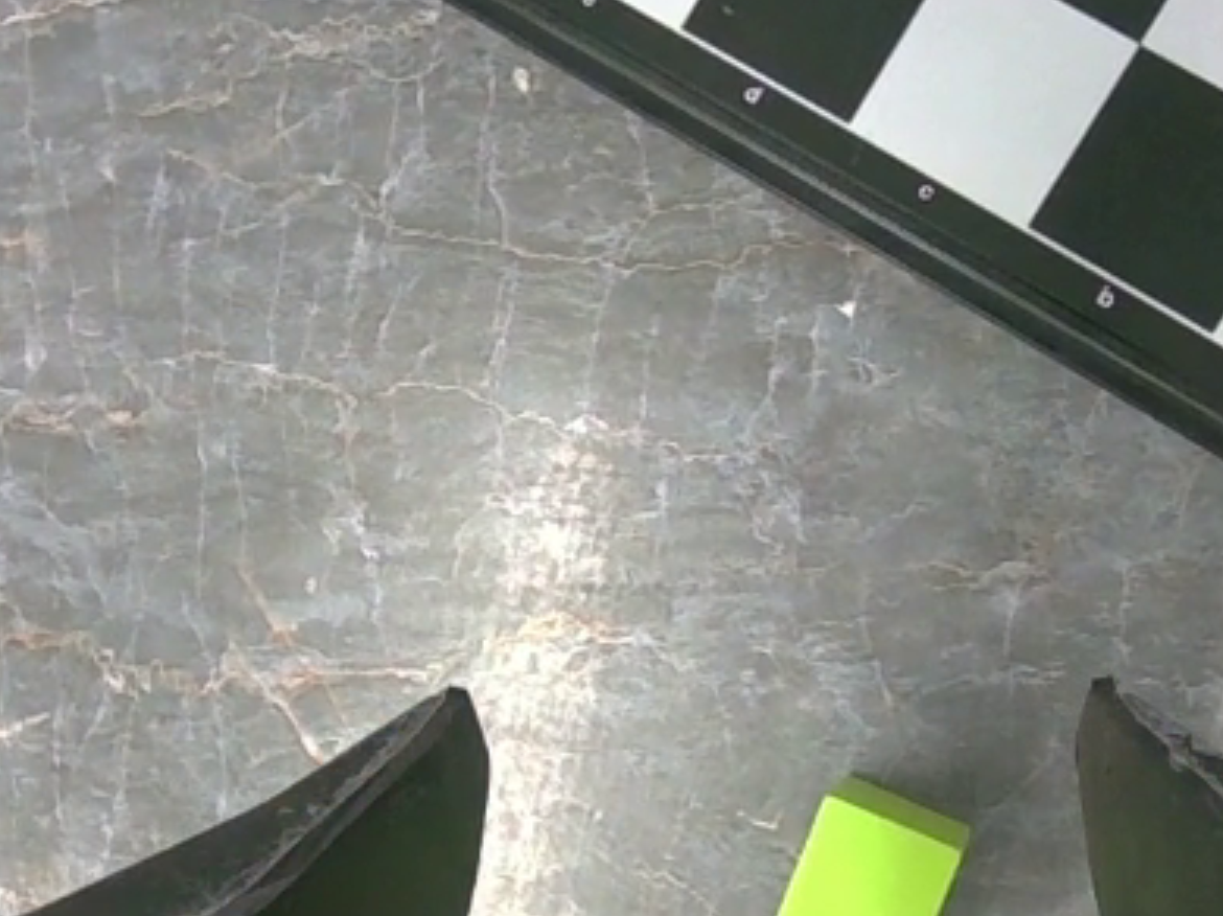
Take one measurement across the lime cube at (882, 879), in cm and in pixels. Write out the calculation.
Real span ≈ 2.6 cm
Opposite edges: (801, 847), (944, 904)
Span in pixels = √((944 − 801)² + (904 − 847)²) = 154 px
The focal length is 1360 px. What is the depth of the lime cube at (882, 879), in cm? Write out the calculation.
Distance = focal length × real span / span in pixels = 1360 × 2.6 / 154 = 23.0 cm
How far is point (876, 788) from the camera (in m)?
0.247
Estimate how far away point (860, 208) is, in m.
0.233
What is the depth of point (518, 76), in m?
0.265
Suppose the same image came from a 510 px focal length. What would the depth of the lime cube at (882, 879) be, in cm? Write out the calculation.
Distance = focal length × real span / span in pixels = 510 × 2.6 / 154 = 8.6 cm
